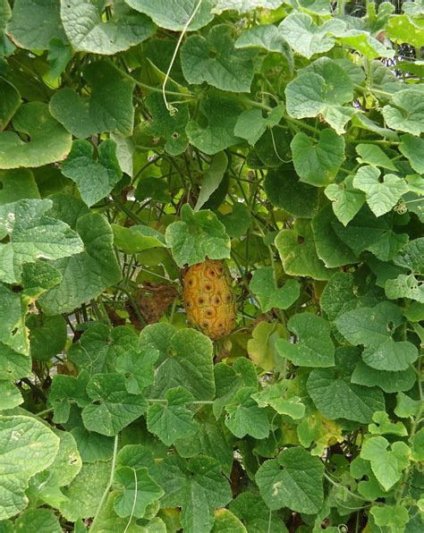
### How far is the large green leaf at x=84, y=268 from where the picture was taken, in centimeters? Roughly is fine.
~104 cm

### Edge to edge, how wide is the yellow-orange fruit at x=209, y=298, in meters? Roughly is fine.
~0.07 m

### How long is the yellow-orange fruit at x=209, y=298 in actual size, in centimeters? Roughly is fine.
~10 cm

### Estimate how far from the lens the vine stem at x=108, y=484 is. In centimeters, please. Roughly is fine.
~99 cm

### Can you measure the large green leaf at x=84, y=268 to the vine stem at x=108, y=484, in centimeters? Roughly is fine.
~25 cm

